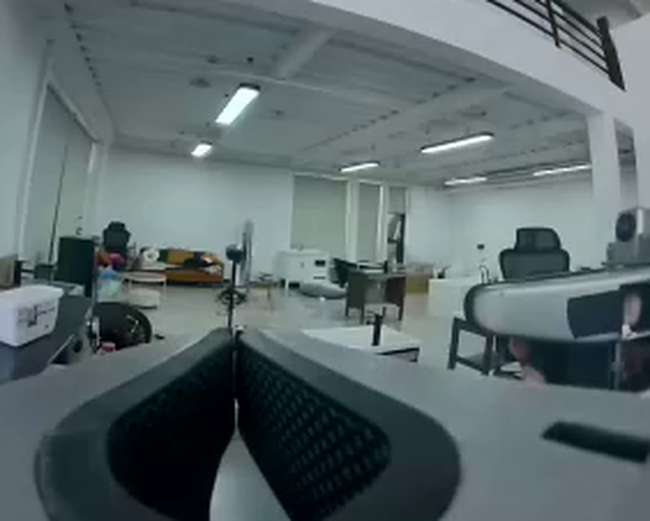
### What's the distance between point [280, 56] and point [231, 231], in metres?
roughly 3.640 m

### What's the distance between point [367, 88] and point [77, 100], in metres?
roughly 3.253 m

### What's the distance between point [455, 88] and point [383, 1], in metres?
roughly 1.792 m

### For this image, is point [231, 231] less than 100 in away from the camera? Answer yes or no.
no

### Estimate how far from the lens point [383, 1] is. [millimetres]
roughly 1739 mm

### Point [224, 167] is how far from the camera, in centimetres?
roughly 548.9 cm

